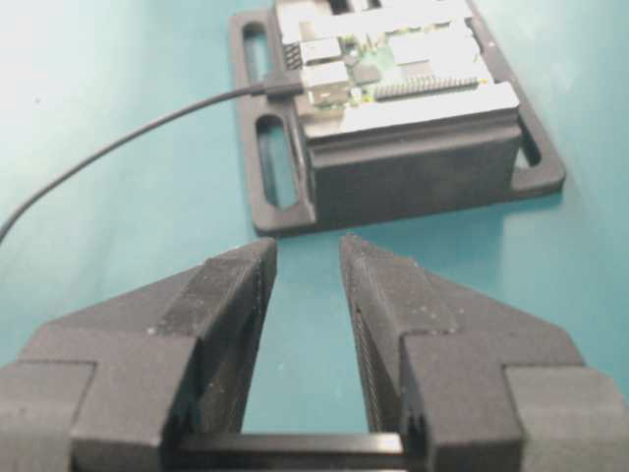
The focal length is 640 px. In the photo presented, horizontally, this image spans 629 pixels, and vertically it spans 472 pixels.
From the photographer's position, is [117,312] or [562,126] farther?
[562,126]

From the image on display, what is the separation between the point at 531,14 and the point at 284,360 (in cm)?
26.6

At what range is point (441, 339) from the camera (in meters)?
0.083

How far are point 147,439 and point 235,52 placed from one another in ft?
1.061

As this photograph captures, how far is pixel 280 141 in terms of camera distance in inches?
12.86

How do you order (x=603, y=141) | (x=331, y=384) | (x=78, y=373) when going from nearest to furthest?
(x=78, y=373)
(x=331, y=384)
(x=603, y=141)

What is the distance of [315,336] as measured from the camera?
0.261 m

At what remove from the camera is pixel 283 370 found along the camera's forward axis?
25.1cm

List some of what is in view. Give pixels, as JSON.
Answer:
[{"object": "usb", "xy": [280, 88]}]

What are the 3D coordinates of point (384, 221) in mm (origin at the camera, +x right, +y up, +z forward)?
(34, 11, 296)

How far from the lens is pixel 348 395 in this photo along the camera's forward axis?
245 mm

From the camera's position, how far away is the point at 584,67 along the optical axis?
0.353m

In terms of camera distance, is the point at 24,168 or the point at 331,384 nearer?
the point at 331,384

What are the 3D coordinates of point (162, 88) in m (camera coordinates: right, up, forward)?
(-0.082, 0.086, 0.352)

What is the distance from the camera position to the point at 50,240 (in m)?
0.289

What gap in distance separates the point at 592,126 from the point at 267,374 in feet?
0.685

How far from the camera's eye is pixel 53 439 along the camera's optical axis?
6.5 cm

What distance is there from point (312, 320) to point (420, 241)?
62 mm
